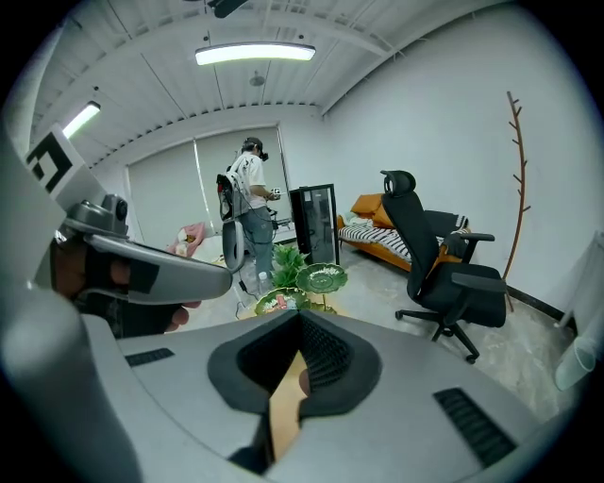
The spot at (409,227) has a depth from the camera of 66 cm.
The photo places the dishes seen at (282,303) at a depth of 47 cm.
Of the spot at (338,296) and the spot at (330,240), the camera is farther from the spot at (330,240).
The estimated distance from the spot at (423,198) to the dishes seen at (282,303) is 195 cm.
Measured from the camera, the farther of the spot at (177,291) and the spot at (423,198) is the spot at (423,198).
